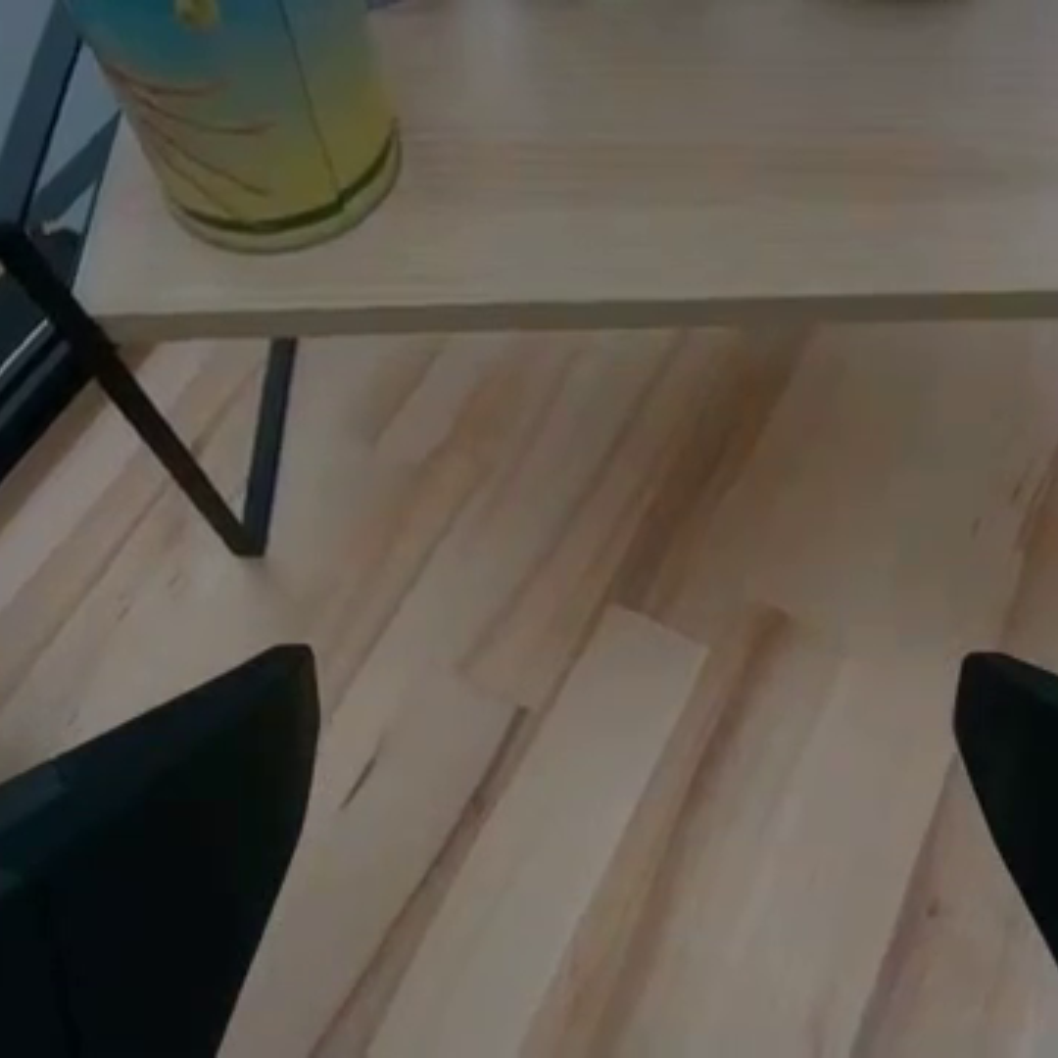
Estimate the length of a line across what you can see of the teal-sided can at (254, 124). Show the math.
Physical span ≈ 6.5 cm
Edges: (130, 124), (395, 124)
Apparent span = 395 − 130 = 265 px
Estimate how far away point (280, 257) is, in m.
0.25
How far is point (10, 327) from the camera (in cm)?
148.9
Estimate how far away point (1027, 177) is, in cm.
25.9
